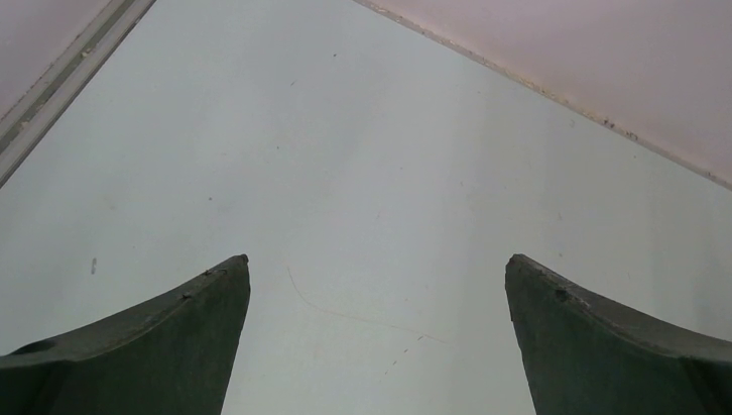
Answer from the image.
**From the camera, how far is point [707, 316], in mm? No need to be exact. Number only.**
537

**From the camera, how far is point [416, 400], in mm? No need to be exact. Number only.**
377

**From the camera, how far is point [494, 101], in mm? No need to be exact. Number only.**
579

